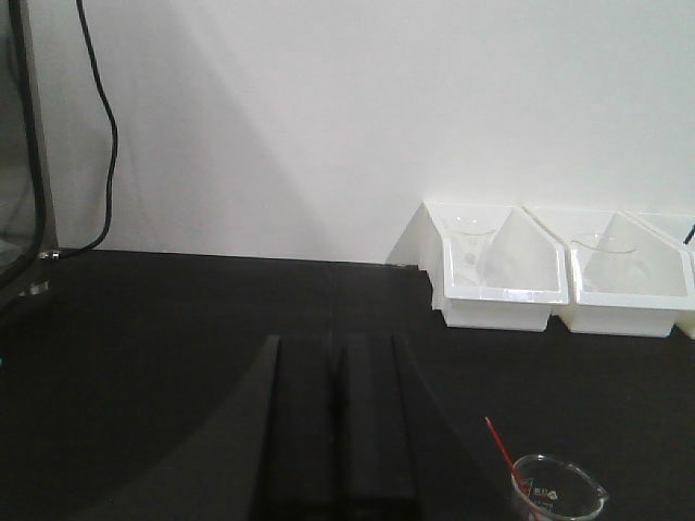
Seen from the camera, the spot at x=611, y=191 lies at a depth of 83cm.
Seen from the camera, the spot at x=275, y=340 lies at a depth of 11cm.
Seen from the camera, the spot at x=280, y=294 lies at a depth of 75cm.
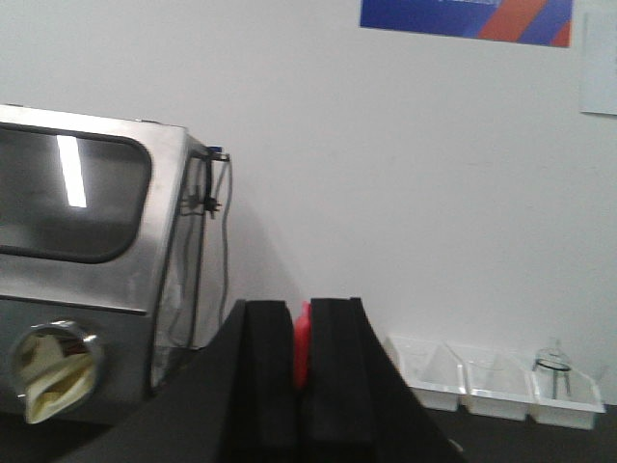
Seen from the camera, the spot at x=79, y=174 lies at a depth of 87cm.
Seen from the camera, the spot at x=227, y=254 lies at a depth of 133cm.
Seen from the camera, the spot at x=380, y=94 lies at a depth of 131cm.
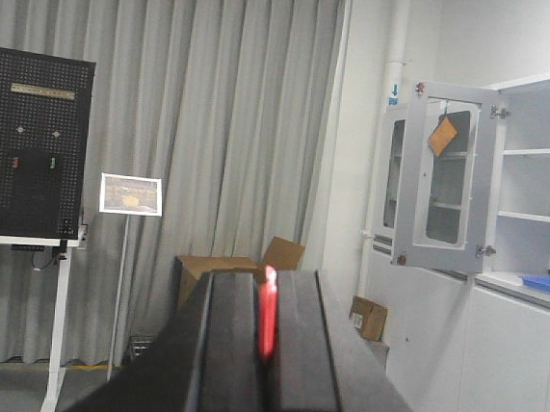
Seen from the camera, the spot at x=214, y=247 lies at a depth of 298cm.
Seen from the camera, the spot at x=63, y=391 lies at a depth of 238cm.
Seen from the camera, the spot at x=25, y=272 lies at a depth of 256cm.
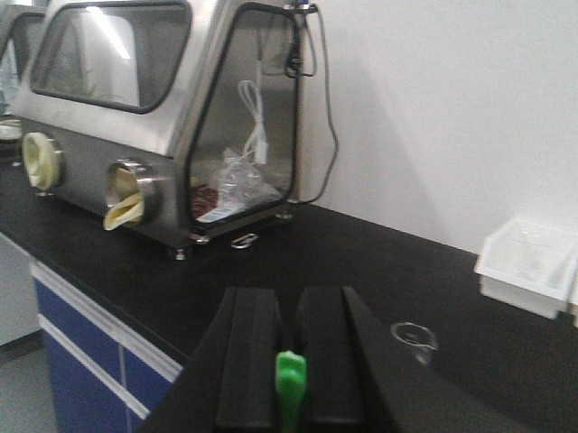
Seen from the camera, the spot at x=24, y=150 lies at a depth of 116cm.
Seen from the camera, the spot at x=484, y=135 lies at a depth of 101cm.
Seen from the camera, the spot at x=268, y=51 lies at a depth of 103cm.
